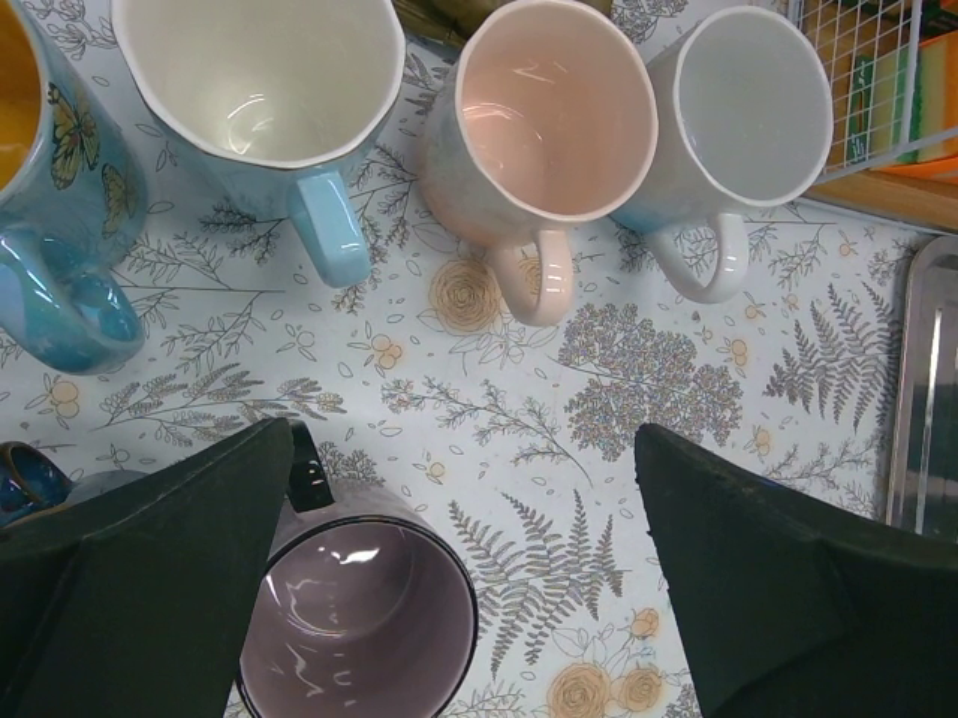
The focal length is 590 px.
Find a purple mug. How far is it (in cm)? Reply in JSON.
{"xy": [364, 631], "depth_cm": 28.6}
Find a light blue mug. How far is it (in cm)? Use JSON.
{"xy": [71, 202], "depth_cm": 18.1}
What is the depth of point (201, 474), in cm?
10.4
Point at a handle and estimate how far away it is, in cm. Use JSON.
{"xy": [318, 201], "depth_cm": 18.9}
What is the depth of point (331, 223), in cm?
19.0
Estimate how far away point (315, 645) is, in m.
0.270
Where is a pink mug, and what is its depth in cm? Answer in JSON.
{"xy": [541, 135], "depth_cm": 30.7}
